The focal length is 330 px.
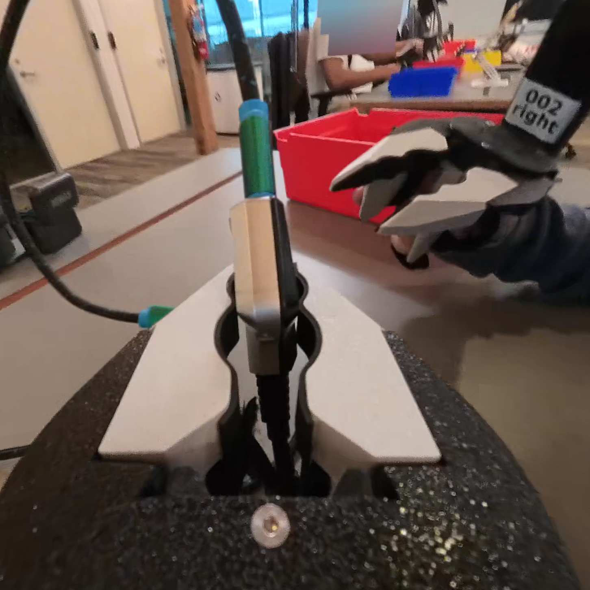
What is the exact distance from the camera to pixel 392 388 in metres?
0.079

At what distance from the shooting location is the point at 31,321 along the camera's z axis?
0.307 metres

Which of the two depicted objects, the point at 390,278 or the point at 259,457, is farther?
the point at 390,278

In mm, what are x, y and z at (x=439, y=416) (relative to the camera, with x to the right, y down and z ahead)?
(31, 26, 74)

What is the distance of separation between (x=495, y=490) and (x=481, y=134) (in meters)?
0.249

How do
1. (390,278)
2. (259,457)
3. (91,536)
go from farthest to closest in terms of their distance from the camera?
(390,278), (259,457), (91,536)

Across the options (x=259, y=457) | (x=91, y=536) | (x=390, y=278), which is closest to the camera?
(x=91, y=536)

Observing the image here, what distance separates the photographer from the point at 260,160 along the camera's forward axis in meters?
0.108

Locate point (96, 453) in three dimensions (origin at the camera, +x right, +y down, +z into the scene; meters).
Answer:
(-0.038, 0.031, 0.060)

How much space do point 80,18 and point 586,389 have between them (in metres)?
4.925

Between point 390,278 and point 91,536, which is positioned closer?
point 91,536

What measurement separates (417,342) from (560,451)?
0.346ft

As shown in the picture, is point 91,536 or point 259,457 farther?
point 259,457

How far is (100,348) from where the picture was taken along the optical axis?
0.909ft

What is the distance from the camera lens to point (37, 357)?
0.268 m

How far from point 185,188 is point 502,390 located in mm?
580

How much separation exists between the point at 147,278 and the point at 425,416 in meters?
0.358

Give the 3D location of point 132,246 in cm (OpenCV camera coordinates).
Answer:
(-22.5, -6.7, 43.2)

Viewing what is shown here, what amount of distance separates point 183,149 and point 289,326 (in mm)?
4430

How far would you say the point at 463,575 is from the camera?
47 mm

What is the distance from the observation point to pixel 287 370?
112 millimetres

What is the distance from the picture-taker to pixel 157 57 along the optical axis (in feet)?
13.855

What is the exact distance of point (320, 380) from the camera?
0.080m
